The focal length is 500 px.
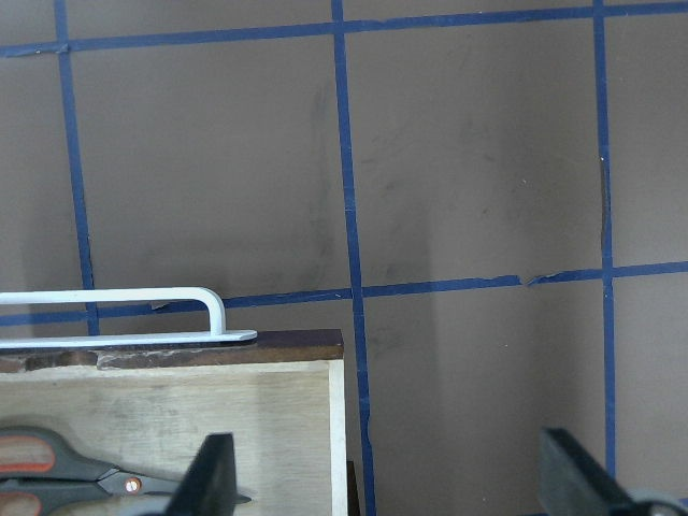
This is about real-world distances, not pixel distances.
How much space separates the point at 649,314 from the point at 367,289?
275 millimetres

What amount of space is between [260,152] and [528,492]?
1.372 ft

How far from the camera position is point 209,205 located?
45.3 centimetres

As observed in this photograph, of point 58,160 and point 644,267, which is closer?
point 58,160

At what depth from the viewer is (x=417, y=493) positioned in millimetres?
484

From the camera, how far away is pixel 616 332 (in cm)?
47.8

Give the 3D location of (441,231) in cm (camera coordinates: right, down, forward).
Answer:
(8.5, -2.2, 46.3)

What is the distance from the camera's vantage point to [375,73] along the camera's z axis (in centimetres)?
44.9

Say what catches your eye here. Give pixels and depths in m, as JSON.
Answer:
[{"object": "scissors", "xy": [65, 473], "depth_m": 0.336}]

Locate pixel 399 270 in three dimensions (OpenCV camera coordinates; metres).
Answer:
(0.046, 0.014, 0.465)

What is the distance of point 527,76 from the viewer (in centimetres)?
45.4

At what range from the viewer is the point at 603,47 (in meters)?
0.45

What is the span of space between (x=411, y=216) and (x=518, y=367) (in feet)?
0.59

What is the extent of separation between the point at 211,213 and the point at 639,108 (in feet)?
1.34

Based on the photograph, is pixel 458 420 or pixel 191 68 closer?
pixel 191 68

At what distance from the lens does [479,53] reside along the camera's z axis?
0.45 m

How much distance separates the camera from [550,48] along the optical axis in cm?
45.3

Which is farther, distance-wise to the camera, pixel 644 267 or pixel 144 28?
pixel 644 267
